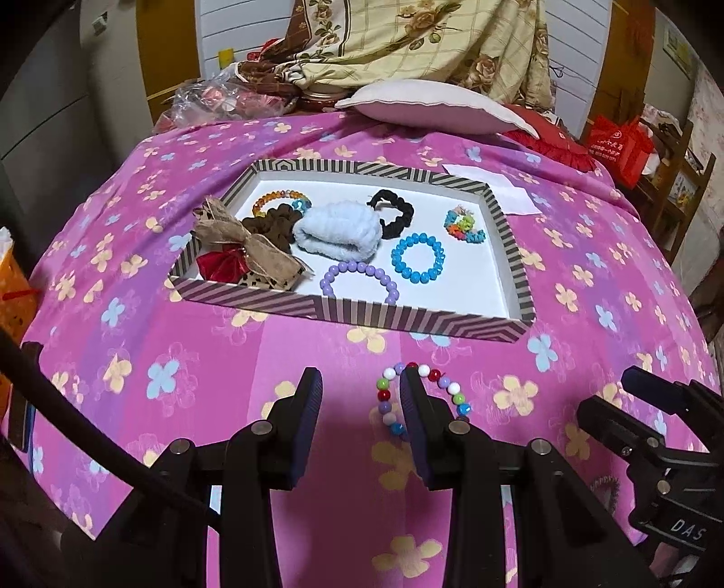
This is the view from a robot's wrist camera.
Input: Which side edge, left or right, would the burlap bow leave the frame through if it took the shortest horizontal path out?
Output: Left
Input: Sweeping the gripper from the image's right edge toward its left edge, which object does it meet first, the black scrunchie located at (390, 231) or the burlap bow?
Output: The black scrunchie
